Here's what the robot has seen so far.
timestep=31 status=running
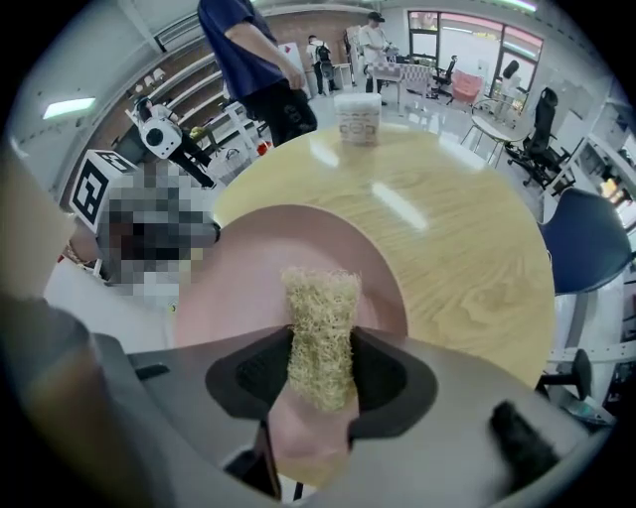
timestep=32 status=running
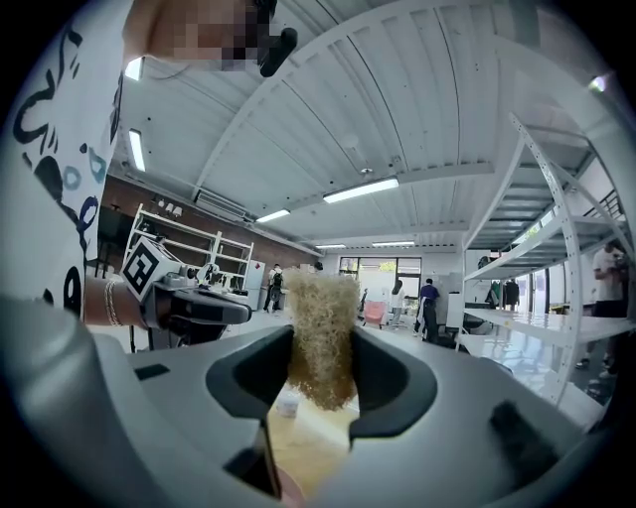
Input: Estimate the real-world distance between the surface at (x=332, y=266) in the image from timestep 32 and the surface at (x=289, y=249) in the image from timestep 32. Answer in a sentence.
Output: The actual distance between the surface at (x=332, y=266) in the image from timestep 32 and the surface at (x=289, y=249) in the image from timestep 32 is close to 158.6 cm.
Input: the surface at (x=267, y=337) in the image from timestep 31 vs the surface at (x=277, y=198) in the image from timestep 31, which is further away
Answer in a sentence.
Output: Ranking the surface at (x=267, y=337) in the image from timestep 31 and the surface at (x=277, y=198) in the image from timestep 31 by depth, the farther comes out as the surface at (x=277, y=198) in the image from timestep 31.
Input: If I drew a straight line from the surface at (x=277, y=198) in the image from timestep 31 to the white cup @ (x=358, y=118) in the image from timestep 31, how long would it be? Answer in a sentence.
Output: The segment joining the surface at (x=277, y=198) in the image from timestep 31 and the white cup @ (x=358, y=118) in the image from timestep 31 has a length of 17.5 cm.
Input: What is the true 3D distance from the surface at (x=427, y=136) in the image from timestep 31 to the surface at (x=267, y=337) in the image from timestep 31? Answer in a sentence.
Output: The actual distance between the surface at (x=427, y=136) in the image from timestep 31 and the surface at (x=267, y=337) in the image from timestep 31 is close to 39.5 cm.
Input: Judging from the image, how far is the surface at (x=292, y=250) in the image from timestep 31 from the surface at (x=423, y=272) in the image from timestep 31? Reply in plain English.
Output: Straight-line distance, the surface at (x=292, y=250) in the image from timestep 31 to the surface at (x=423, y=272) in the image from timestep 31: 13.9 cm.
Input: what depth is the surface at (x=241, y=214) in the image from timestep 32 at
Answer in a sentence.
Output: Looking through the camera, the surface at (x=241, y=214) in the image from timestep 32 is about 375.4 cm away.
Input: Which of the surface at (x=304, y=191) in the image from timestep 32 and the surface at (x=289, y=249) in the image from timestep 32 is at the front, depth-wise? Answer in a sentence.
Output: Weighing the surface at (x=304, y=191) in the image from timestep 32 against the surface at (x=289, y=249) in the image from timestep 32 for camera distance, the nearer is the surface at (x=304, y=191) in the image from timestep 32.
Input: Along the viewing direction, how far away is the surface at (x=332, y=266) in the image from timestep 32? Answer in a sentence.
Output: The picture puts the surface at (x=332, y=266) in the image from timestep 32 at a depth of 491.1 cm.
